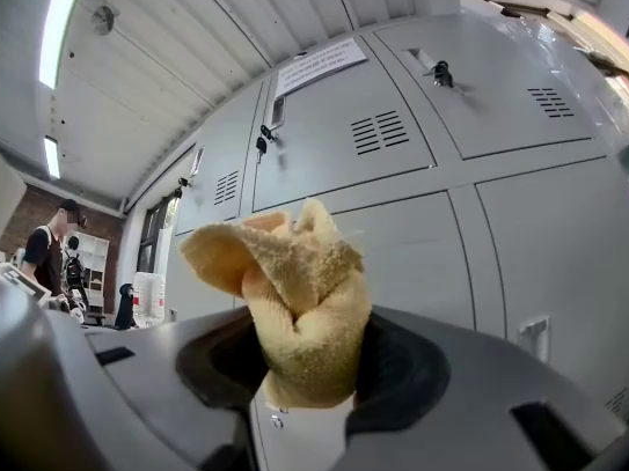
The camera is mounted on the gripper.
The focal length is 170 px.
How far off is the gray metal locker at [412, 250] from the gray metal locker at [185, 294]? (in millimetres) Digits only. 397
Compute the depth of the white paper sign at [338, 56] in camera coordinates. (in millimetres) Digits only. 315
